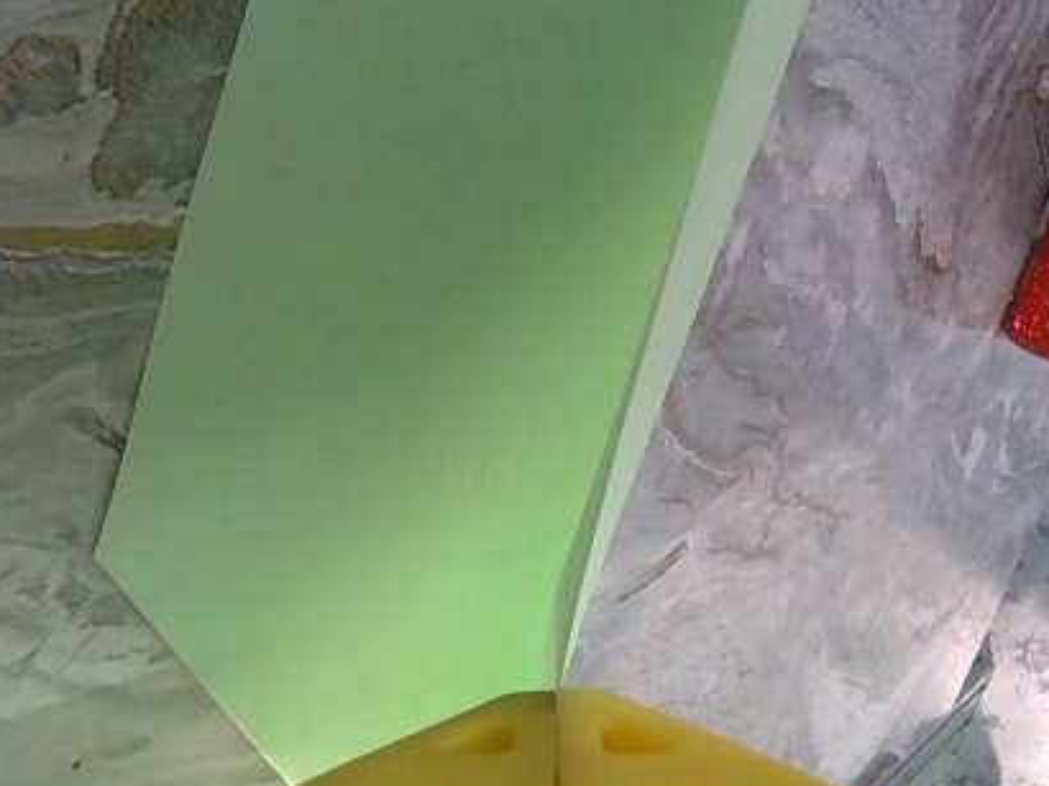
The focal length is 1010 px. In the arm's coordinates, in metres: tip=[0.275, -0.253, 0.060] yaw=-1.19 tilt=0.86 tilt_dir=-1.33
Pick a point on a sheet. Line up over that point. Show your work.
Sheet: pixel (446, 239)
Spot straight below the gripper: (252, 526)
Error right in the picture ≈ 0.032 m
Error up in the picture ≈ 0.027 m
Picture right, in the arm's axes = (cos(yaw), sin(yaw)) = (cos(-1.19), sin(-1.19)) = (0.372, -0.928)
Picture up, in the arm's axes = (-sin(yaw), cos(yaw)) = (0.928, 0.372)
Move = error right × picture right + error up × picture up = 0.032 × (0.372, -0.928) + 0.027 × (0.928, 0.372) = (0.037, -0.020) m
Goal = tip + move = (0.275, -0.253) + (0.037, -0.020) = (0.312, -0.273) m
Distance to move = √(0.037² + (-0.020)²) = 0.042 m
Lined up to begin with (within 0.02 m)? 0.042 ≥ 0.02, so no
